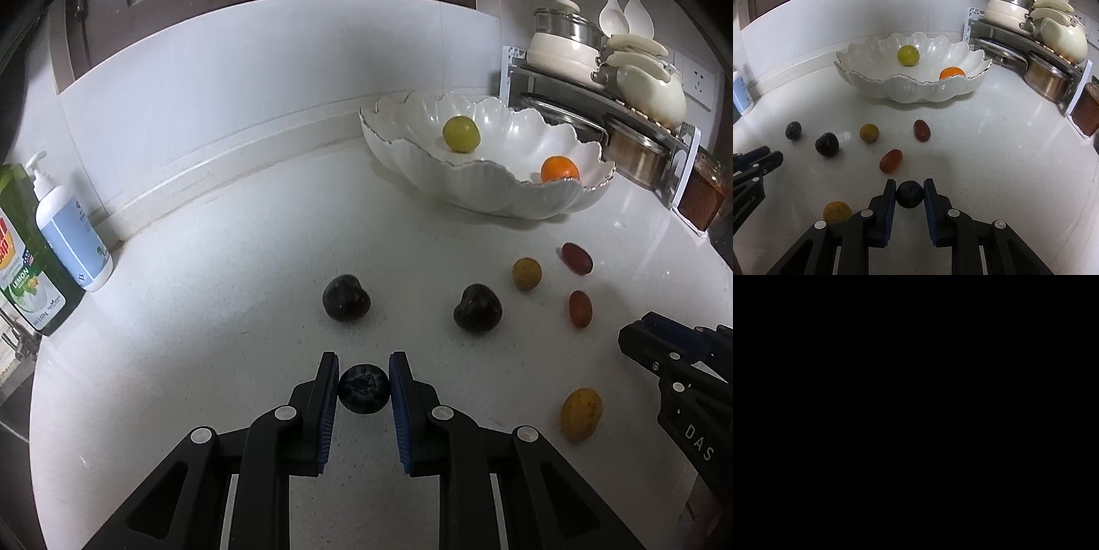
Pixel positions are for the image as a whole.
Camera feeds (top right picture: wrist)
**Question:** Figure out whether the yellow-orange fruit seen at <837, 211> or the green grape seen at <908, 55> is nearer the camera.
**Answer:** The yellow-orange fruit.

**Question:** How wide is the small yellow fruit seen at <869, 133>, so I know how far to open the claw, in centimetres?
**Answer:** Roughly 2.3 centimetres.

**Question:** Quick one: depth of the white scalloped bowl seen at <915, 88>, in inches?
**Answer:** Roughly 6.6 inches.

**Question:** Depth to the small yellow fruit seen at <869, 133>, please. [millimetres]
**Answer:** Roughly 174 millimetres.

